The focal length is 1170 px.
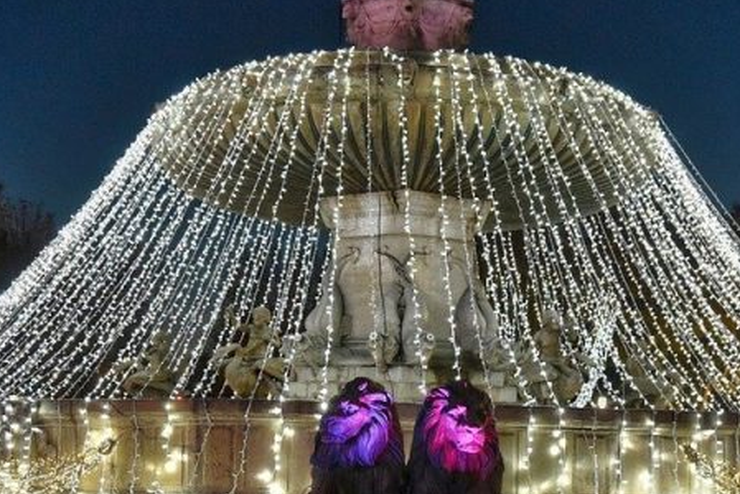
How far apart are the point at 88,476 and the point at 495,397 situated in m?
4.91

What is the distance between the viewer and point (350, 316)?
15175mm

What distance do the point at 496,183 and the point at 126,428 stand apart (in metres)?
6.60

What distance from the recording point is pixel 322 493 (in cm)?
763

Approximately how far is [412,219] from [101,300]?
430 inches

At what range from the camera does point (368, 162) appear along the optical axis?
14897 millimetres

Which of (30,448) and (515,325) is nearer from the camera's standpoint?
(30,448)

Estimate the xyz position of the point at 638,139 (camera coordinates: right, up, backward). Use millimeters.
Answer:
(3465, 1379, -15285)

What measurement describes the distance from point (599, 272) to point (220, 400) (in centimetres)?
2664

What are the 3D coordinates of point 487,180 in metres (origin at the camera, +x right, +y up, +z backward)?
(1.55, 0.87, -15.62)

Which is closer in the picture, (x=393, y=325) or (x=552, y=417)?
(x=552, y=417)

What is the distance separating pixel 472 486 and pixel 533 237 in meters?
24.8

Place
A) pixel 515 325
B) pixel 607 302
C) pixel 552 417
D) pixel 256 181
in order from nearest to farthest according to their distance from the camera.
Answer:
pixel 552 417, pixel 256 181, pixel 607 302, pixel 515 325

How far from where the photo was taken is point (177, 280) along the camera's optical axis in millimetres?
24465

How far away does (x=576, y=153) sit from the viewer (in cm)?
1512

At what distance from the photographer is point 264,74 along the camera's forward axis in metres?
13.8

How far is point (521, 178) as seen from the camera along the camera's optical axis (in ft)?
52.1

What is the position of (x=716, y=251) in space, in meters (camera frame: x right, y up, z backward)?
(5.03, -0.07, -17.06)

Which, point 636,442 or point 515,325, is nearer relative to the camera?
point 636,442

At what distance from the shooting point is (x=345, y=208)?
15681 millimetres

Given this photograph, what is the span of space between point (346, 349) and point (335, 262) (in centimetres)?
140

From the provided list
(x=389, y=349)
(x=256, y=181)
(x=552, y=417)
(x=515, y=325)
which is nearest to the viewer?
(x=552, y=417)

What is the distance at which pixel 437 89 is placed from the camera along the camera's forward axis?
13621 mm
